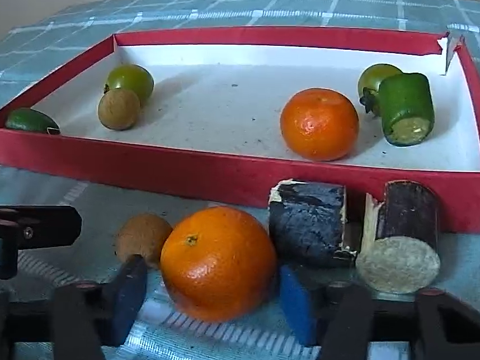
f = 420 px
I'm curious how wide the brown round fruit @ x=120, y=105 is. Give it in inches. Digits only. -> 1.2
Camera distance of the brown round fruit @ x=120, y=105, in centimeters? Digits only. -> 27.3
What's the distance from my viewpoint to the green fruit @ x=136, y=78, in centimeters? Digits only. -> 29.7
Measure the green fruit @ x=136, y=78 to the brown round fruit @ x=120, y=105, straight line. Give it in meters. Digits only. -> 0.034
